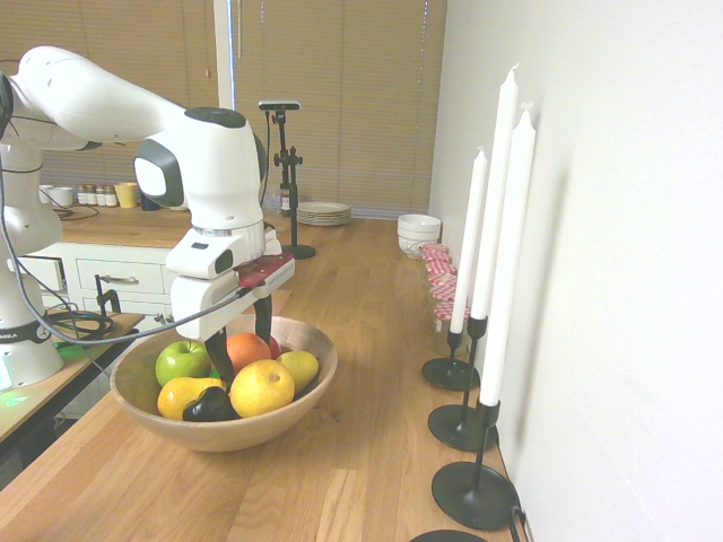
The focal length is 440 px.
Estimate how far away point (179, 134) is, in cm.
49.9
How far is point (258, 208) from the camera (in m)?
0.546
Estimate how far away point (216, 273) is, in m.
0.505
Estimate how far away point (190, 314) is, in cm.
50.4
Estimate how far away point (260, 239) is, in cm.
55.4
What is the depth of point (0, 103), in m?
0.663
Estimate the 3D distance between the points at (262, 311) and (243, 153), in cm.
24.4
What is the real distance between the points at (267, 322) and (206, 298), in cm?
15.8
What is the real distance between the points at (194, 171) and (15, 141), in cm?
45.6
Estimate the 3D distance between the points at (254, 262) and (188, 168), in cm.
14.0
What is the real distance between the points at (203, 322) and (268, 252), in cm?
14.4
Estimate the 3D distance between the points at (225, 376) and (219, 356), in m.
0.039
